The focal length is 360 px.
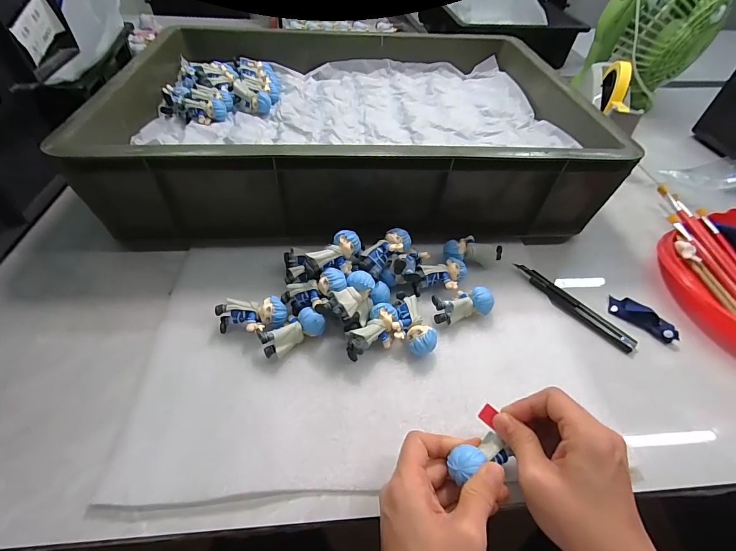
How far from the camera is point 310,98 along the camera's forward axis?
571mm

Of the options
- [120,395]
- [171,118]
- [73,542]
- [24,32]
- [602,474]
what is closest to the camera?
[602,474]

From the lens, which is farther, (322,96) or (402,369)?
(322,96)

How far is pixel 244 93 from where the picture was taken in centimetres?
52.4

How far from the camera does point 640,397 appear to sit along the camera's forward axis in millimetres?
329

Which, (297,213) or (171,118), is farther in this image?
(171,118)

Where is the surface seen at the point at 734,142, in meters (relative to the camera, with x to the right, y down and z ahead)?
(0.615, -0.223, 0.599)

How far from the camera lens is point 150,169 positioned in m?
0.35

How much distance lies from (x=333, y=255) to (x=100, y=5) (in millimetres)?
513

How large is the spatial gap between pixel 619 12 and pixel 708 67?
35.18 inches

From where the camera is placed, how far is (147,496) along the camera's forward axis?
0.26m

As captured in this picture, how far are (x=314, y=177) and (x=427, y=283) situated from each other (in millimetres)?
185

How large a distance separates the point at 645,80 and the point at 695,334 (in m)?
0.54

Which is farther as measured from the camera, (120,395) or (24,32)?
(24,32)

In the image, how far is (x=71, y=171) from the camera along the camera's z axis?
0.34 metres

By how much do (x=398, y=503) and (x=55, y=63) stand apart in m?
0.60

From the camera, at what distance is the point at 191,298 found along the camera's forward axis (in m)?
0.37

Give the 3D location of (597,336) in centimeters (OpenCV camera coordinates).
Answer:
(23.6, 6.3, 36.8)

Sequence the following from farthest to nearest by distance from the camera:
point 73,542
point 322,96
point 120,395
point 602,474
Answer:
point 322,96
point 120,395
point 73,542
point 602,474

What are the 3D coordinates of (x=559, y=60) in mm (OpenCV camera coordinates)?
(469, -525, 873)

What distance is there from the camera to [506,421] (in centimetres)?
26.3

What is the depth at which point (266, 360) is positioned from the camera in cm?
33.1

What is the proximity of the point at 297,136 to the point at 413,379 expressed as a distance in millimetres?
357
